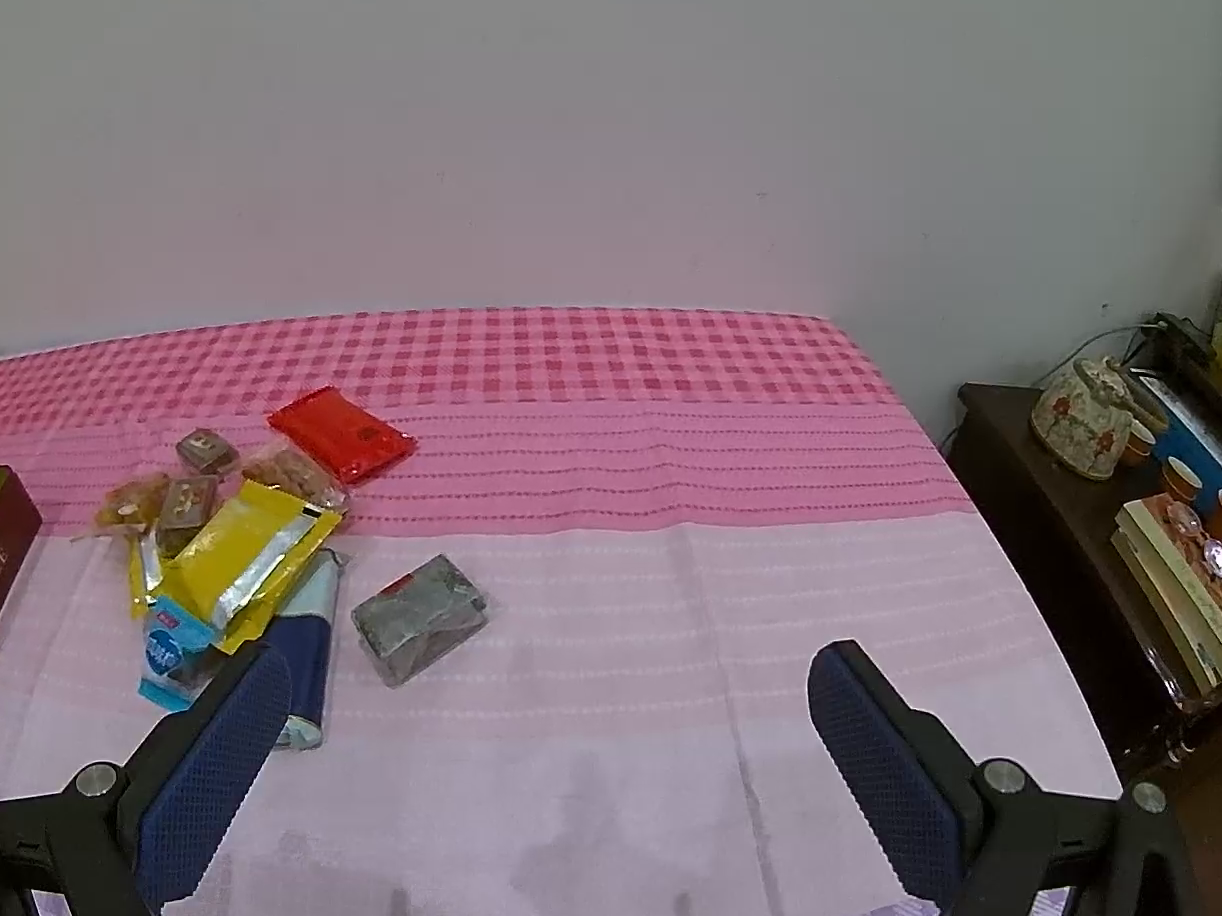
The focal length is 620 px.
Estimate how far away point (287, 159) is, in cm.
47.1
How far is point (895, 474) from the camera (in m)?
0.409
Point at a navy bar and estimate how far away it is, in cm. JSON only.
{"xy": [307, 658], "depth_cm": 27.6}
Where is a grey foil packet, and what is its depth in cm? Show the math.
Location: (421, 618)
Opposite edges: (395, 581), (444, 654)
Size in the image = √((444 - 395)² + (654 - 581)²) = 88 px
True size ≈ 4.4 cm
Depth = focal length × true size / size in the image = 620 × 4.4 / 88 = 31.0 cm
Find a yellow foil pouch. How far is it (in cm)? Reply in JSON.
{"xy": [251, 562], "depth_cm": 29.4}
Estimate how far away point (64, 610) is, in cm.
29.6
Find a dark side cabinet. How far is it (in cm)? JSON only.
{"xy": [1066, 555], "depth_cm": 46.1}
